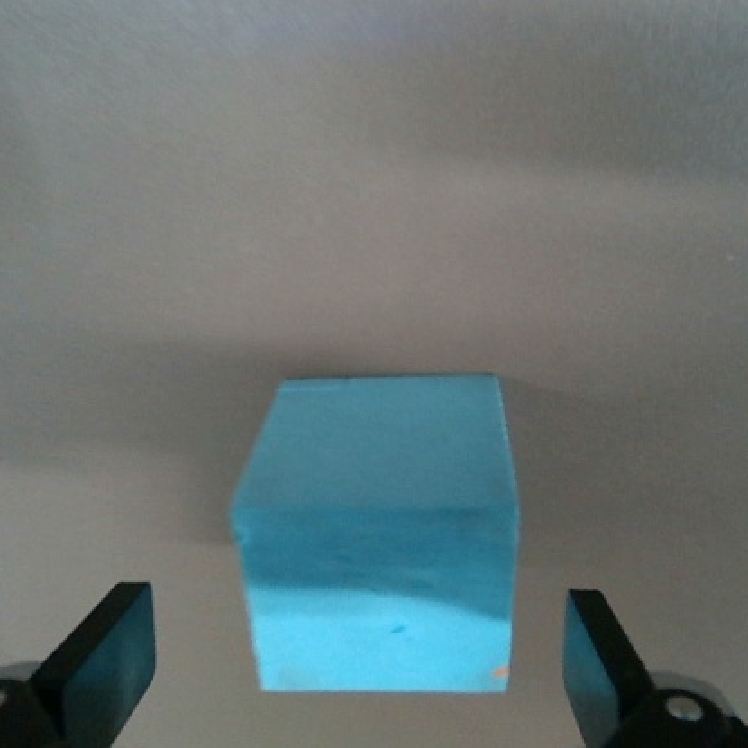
Tell me the width of the sky blue block near [377, 536] in the real world.
Options: 0.098 m | 0.244 m | 0.062 m | 0.154 m
Answer: 0.062 m
